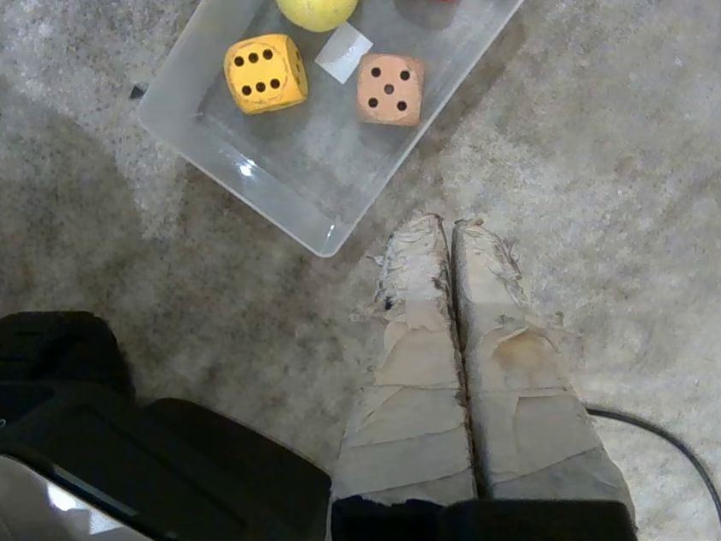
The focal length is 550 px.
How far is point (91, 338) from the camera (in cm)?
48.0
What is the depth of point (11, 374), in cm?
40.7
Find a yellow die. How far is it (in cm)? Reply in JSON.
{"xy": [265, 71], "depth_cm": 41.0}
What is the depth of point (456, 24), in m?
0.439
